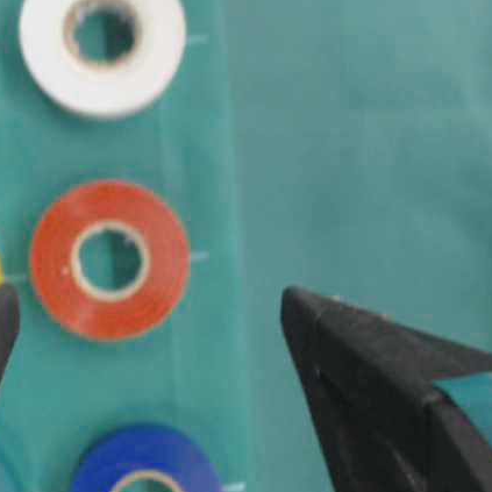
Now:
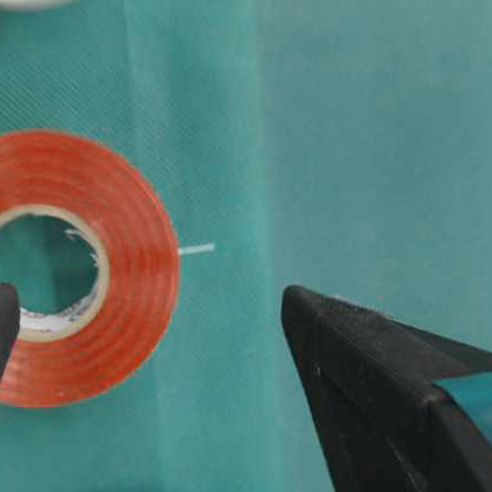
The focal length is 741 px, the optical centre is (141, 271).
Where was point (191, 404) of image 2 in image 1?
[192, 349]
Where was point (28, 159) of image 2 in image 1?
[106, 195]
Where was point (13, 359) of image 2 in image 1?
[92, 308]
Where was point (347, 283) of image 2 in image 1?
[286, 280]
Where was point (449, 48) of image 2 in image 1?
[341, 147]
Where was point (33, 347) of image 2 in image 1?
[104, 301]
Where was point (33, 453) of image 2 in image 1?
[96, 377]
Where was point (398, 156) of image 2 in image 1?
[314, 206]
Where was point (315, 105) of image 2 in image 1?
[266, 176]
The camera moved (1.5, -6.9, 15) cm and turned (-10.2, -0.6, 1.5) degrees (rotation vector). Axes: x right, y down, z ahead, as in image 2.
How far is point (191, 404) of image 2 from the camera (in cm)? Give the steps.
Match in image 1: (192, 349)
Lens distortion: small
With the camera's turn undone = (192, 349) rotated by (10.2, 0.6, -1.5) degrees = (200, 215)
Parallax in y = 215 - 404 = -189 px
Pixels from centre = 215 - 271 = -56 px
Depth = (focal length * move down - pixels from centre * move ahead) / parallax = (741 * (-6.9) - (-56) * 15) / (-189) = (-5112.9 - (-840)) / (-189) = -4272.9 / (-189) = 22.6 cm
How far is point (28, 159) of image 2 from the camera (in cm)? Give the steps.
Match in image 1: (106, 195)
Lens distortion: small
With the camera's turn undone = (106, 195) rotated by (10.2, 0.6, -1.5) degrees = (109, 59)
Parallax in y = 59 - 159 = -100 px
Pixels from centre = 59 - 271 = -212 px
Depth = (focal length * move down - pixels from centre * move ahead) / parallax = (741 * (-6.9) - (-212) * 15) / (-100) = (-5112.9 - (-3180)) / (-100) = -1932.9 / (-100) = 19.3 cm
